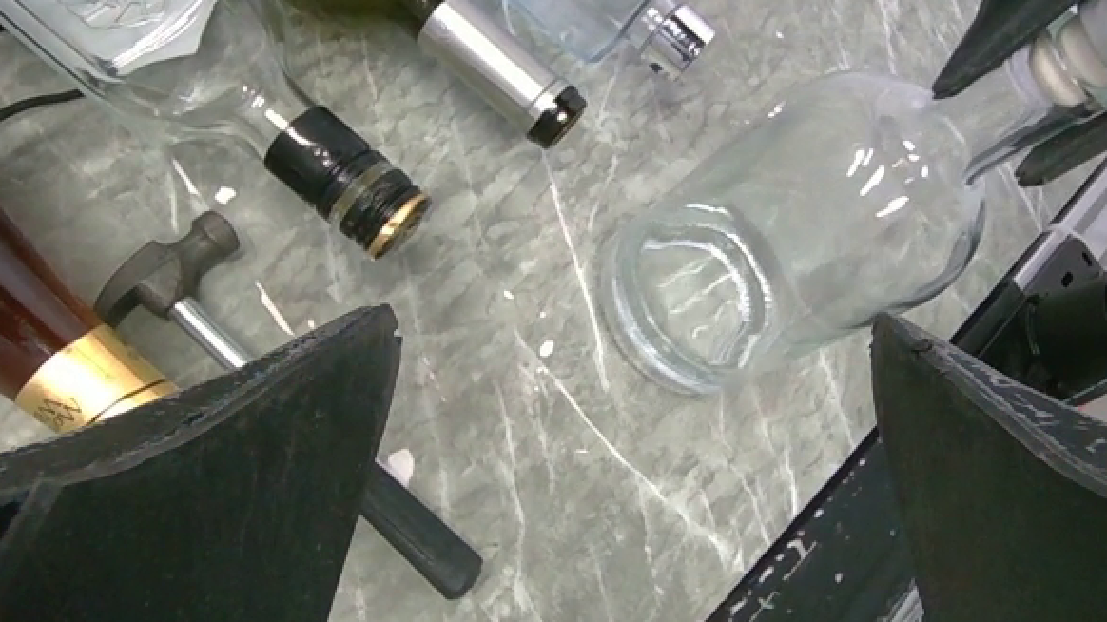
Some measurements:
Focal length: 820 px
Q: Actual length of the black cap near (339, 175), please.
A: 5.3 cm
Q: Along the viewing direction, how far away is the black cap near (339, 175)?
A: 27.0 cm
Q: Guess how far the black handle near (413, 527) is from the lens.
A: 29.6 cm
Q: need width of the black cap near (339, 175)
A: 2.7 cm
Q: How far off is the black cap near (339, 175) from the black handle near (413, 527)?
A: 12.9 cm
